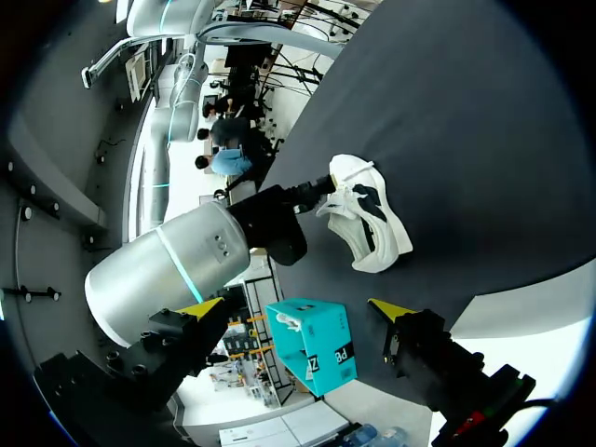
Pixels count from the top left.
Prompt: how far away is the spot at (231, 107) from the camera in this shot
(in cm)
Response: 271.0 centimetres

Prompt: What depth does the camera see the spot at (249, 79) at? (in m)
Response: 3.135 metres

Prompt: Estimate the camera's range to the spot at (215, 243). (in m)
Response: 0.178 metres

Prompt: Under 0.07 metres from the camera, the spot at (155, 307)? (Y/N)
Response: N

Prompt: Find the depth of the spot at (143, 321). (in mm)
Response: 126 millimetres

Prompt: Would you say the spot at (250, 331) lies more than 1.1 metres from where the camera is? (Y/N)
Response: Y

